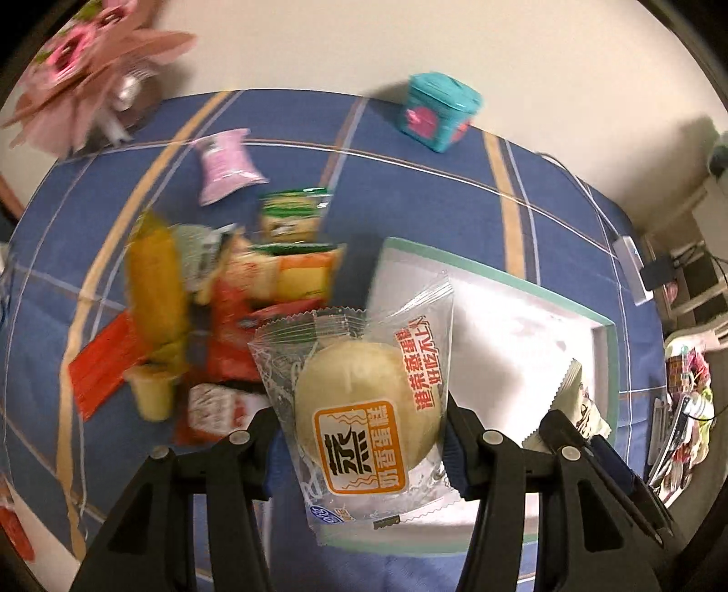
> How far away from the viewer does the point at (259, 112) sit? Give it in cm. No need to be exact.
29 centimeters
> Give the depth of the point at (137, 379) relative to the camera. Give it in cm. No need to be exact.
15 centimeters
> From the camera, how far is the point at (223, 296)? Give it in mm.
164 millimeters
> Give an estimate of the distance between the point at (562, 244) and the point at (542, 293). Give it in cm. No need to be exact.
13 centimeters
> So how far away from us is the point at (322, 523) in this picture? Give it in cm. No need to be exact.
9 centimeters
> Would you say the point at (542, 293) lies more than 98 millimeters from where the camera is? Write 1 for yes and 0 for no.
1
